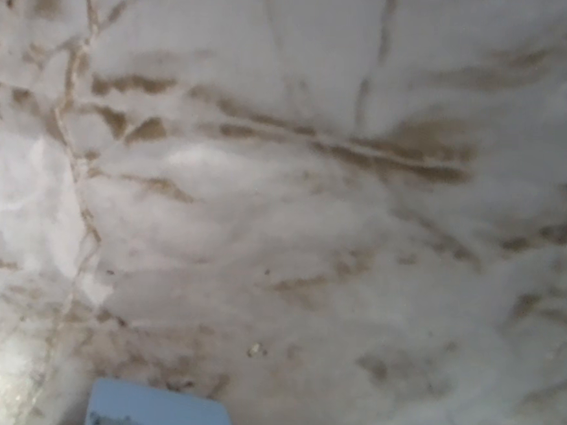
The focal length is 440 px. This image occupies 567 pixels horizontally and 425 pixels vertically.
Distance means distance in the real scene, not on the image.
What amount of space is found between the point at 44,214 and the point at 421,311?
82 millimetres

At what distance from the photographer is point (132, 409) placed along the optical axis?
78mm

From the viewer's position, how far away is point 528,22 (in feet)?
0.350

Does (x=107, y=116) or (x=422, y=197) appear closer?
(x=107, y=116)

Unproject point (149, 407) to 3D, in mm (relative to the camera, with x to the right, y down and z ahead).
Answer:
(-26, 36, 81)

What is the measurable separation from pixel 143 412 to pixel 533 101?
0.317 feet

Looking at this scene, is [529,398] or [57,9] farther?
[529,398]

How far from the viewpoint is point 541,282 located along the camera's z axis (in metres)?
0.113

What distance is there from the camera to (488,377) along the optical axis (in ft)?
0.366

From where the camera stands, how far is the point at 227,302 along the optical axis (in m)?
0.093

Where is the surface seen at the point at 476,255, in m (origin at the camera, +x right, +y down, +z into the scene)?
(0.037, 0.009, 0.108)

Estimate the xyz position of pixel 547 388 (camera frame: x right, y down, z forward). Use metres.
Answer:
(0.053, 0.036, 0.116)

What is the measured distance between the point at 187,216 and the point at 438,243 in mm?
52

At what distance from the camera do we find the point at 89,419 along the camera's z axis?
0.240 feet

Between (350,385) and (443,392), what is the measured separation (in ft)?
0.066

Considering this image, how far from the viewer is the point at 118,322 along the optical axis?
87 millimetres

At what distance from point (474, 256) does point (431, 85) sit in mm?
34

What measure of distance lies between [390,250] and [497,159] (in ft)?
0.088

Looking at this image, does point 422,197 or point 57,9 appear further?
point 422,197

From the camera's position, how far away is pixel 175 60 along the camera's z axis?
86 millimetres

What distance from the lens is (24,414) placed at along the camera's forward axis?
0.269 ft
